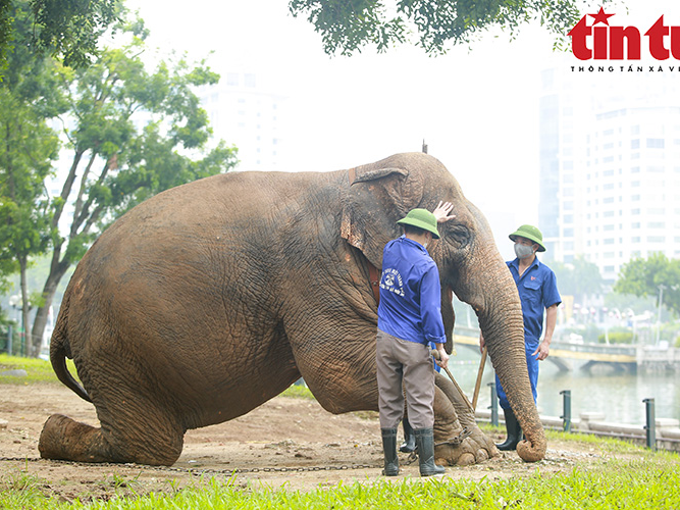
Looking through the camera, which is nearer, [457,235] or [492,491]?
[492,491]

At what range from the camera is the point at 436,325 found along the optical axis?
5338mm

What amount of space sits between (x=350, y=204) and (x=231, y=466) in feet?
8.20

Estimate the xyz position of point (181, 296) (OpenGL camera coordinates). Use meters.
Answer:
(-1.25, -0.33, -6.22)

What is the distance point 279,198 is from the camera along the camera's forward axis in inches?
260

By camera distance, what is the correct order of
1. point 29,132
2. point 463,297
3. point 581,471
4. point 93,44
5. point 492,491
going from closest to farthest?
1. point 492,491
2. point 581,471
3. point 463,297
4. point 93,44
5. point 29,132

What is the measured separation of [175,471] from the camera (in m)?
6.00

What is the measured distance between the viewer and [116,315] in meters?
6.25

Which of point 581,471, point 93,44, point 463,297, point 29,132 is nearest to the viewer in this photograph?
point 581,471

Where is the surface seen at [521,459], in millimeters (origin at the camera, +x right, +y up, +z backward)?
(1452, -1635, -6237)

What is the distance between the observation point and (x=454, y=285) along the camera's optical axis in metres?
6.56

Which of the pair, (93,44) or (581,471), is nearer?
(581,471)

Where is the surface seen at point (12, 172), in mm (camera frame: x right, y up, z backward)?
(-10123, 2539, -24358)

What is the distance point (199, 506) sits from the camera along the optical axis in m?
4.10

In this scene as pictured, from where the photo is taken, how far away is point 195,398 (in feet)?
21.3

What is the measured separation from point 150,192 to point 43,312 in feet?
19.3

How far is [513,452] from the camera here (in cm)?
730

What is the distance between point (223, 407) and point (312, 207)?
6.08 ft

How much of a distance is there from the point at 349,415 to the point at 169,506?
7.98 meters

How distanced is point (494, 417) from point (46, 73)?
57.2ft

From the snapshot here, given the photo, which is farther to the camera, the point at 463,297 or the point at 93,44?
the point at 93,44

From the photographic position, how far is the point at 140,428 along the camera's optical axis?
6.39m

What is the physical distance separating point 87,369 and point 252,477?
71.8 inches
